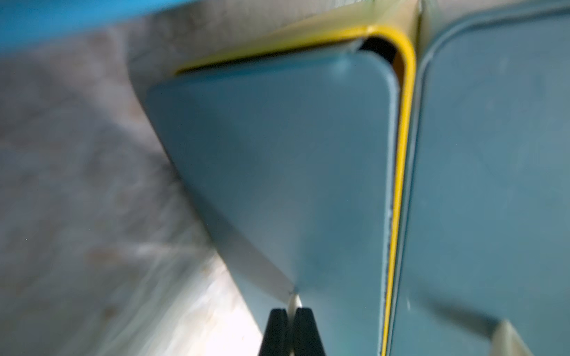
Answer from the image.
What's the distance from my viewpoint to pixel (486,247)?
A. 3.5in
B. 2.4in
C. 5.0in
B
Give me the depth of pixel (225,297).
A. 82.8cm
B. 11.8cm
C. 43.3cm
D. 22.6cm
B
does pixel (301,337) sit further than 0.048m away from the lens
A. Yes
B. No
A
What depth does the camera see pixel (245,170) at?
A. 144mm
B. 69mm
B
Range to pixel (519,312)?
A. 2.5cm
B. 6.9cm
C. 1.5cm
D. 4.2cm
B
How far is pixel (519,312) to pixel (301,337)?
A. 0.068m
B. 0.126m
A
